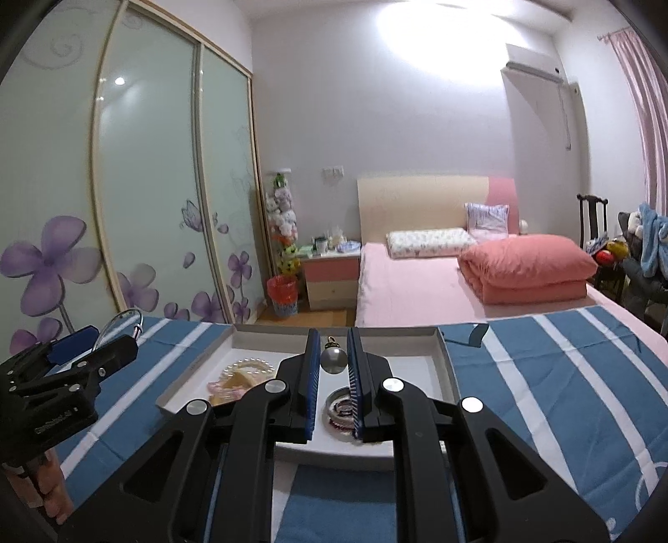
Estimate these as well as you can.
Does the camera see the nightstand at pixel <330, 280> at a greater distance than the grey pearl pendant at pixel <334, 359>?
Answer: Yep.
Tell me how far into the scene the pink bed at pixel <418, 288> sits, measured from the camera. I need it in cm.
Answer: Around 128.6 cm.
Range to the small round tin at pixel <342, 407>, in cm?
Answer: 25.2 cm from the camera.
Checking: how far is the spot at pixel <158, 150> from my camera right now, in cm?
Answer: That's 101.7 cm.
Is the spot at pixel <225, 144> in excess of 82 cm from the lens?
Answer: Yep.
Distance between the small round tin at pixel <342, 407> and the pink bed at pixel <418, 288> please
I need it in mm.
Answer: 1120 mm
